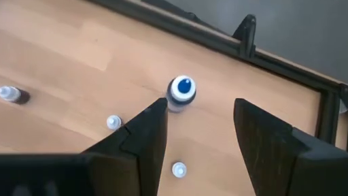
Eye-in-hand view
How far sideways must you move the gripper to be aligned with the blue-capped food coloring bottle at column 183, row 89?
Left 1.2 cm
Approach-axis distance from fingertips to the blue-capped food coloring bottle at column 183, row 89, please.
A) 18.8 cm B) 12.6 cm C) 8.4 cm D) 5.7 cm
B
